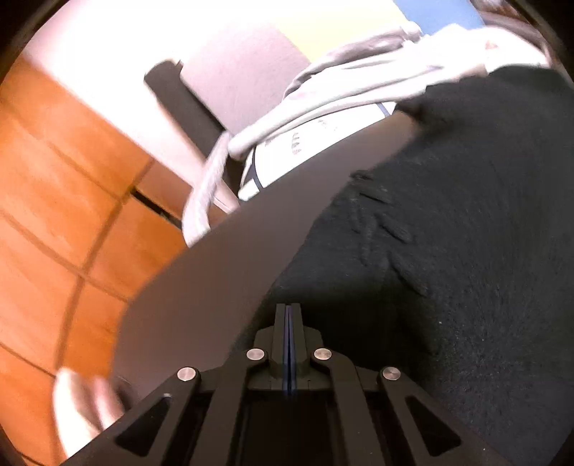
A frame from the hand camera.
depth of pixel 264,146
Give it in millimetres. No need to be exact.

around 513 mm

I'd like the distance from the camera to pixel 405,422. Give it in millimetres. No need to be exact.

around 42 mm

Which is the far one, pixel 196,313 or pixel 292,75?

pixel 292,75

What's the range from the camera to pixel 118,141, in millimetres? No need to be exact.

around 778 mm

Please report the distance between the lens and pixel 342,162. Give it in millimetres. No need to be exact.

around 180 mm

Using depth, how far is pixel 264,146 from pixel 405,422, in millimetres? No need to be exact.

around 572 mm

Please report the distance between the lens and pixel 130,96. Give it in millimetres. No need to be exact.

around 672 mm

